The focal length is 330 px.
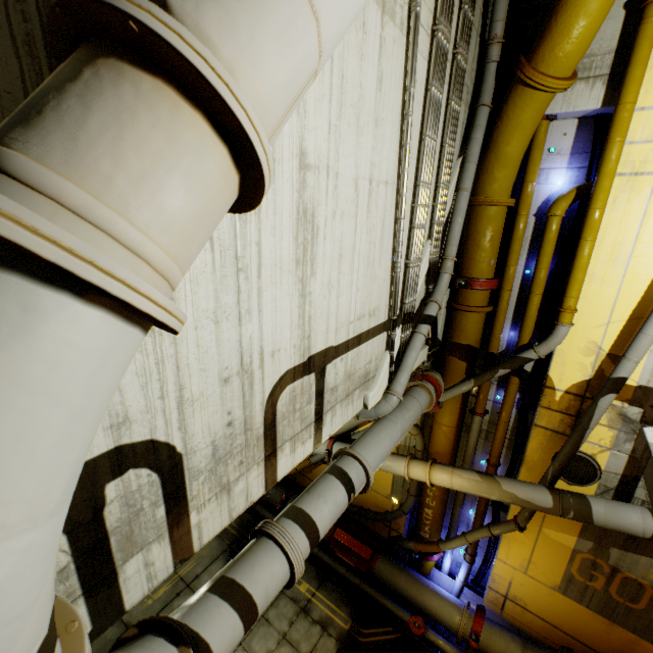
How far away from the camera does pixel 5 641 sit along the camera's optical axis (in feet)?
2.54

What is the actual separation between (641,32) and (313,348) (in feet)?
21.5

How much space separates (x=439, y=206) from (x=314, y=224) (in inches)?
130

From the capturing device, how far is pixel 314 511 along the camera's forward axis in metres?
3.58

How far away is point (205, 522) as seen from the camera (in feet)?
9.52

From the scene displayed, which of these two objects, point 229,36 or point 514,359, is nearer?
point 229,36

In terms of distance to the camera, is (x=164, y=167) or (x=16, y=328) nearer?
(x=16, y=328)

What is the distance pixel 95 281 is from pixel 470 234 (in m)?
7.26

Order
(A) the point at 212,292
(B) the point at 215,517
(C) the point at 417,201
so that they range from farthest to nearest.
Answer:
(C) the point at 417,201
(B) the point at 215,517
(A) the point at 212,292

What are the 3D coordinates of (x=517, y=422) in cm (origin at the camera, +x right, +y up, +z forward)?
(451, -227, 769)

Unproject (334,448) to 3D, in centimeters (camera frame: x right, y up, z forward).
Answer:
(22, -347, 928)

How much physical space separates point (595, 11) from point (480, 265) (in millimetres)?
3864

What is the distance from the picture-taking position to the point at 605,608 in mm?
7176

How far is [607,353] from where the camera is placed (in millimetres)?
6105

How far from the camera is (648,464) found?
2.65 m

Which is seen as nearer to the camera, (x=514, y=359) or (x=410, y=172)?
(x=410, y=172)

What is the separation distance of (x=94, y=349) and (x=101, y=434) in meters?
1.65

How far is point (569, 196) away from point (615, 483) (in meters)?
5.68

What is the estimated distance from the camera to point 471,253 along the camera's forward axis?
682 centimetres

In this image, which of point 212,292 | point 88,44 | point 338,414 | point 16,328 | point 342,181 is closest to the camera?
point 16,328

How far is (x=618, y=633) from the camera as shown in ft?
23.4

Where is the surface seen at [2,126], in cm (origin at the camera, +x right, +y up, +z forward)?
(-70, 43, 71)

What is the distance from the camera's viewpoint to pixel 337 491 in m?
3.88
